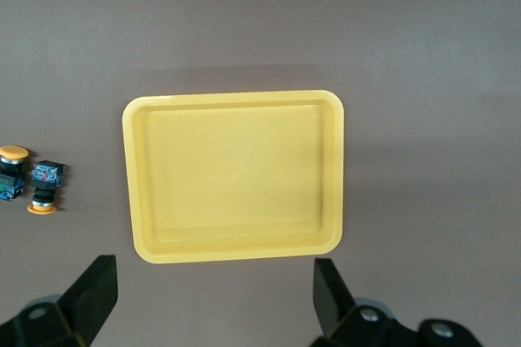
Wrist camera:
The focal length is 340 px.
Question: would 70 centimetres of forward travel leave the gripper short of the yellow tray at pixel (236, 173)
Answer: no

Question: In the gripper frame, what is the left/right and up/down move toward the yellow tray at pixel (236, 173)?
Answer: right by 0.6 centimetres and down by 3.7 centimetres

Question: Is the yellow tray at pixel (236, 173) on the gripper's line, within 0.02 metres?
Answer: no

